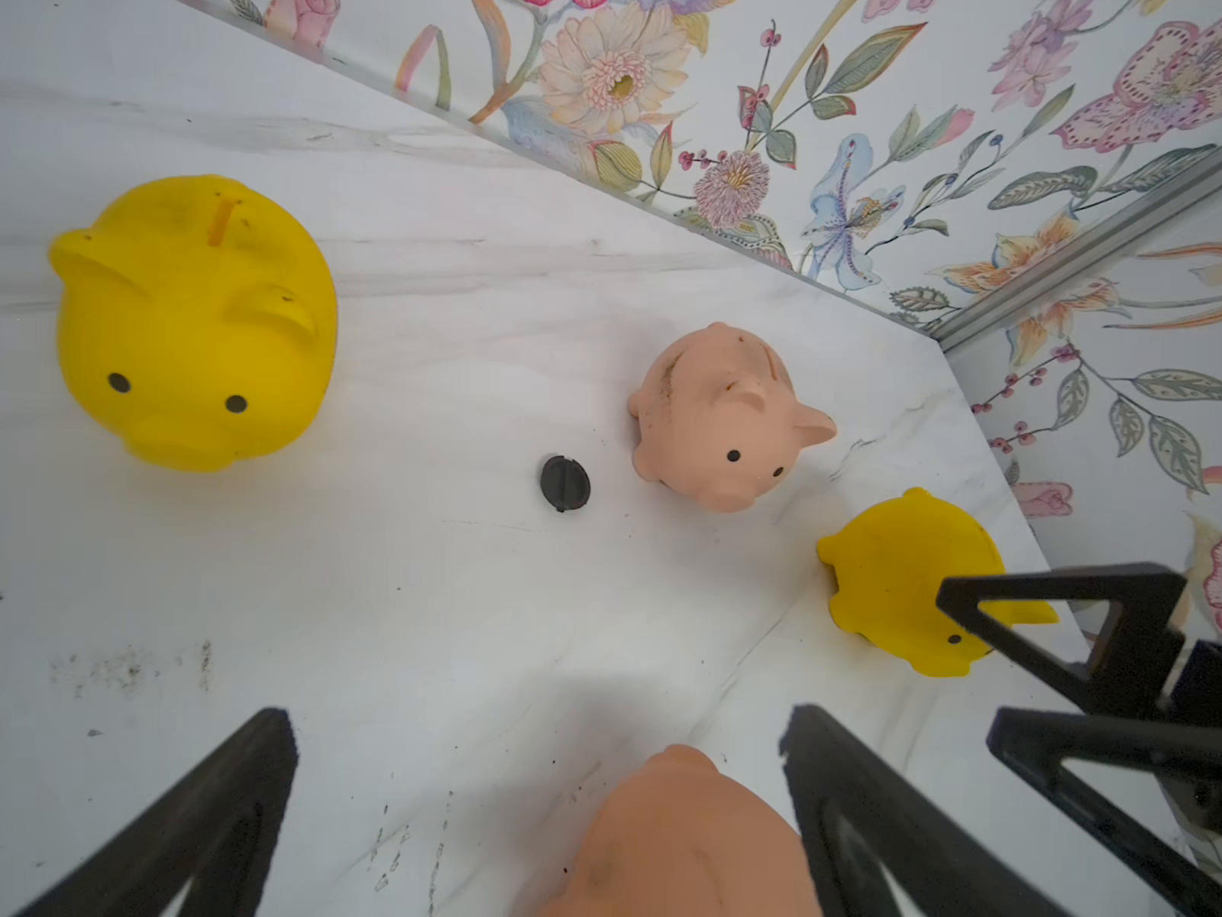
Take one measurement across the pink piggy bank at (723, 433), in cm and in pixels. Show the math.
Actual size ≈ 10.7 cm
Opposite edges: (658, 357), (771, 488)
Apparent size = √((771 − 658)² + (488 − 357)²) = 173 px
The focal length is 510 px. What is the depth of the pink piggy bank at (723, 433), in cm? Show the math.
Depth = focal length × actual size ÷ apparent size = 510 × 10.7 ÷ 173 = 31.5 cm
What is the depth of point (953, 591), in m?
0.23
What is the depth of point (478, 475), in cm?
31.1
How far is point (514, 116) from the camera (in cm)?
49.0
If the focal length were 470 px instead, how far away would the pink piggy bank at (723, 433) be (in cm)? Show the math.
Depth = focal length × actual size ÷ apparent size = 470 × 10.7 ÷ 173 = 29.1 cm
